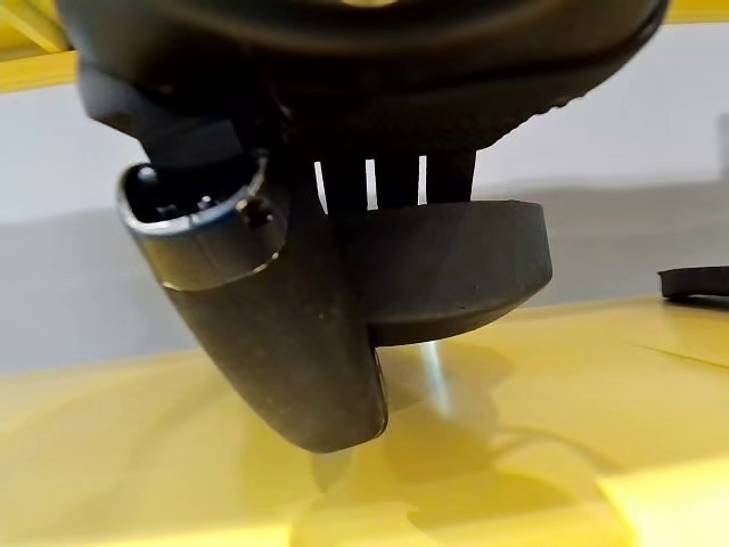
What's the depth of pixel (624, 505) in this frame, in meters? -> Pixel (624, 505) sits about 0.095 m away.
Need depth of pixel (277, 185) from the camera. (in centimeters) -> It's roughly 5.4 cm from the lens.
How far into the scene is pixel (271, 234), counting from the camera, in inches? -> About 2.1 in from the camera.
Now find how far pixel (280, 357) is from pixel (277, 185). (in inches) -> They're about 1.2 in apart.
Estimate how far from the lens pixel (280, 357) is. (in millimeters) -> Roughly 63 mm.
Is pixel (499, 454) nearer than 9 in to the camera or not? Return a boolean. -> True
